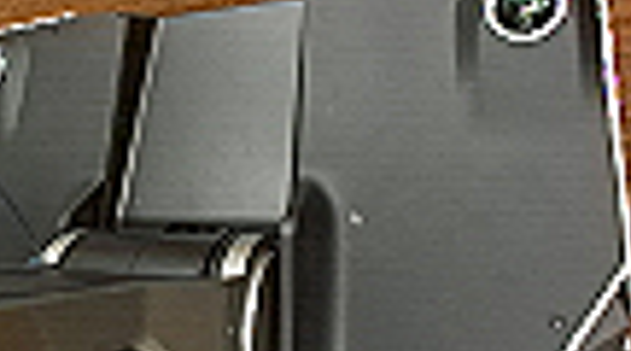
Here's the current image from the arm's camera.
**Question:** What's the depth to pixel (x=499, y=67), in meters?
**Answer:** 0.422 meters

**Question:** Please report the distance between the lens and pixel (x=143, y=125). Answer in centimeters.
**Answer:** 52.1 centimeters

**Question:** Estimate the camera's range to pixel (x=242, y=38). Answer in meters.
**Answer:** 0.529 meters

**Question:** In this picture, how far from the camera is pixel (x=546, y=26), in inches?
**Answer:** 16.4 inches

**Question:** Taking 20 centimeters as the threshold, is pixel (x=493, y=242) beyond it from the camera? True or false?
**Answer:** true

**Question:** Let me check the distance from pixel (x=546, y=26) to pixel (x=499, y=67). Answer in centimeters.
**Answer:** 4.3 centimeters

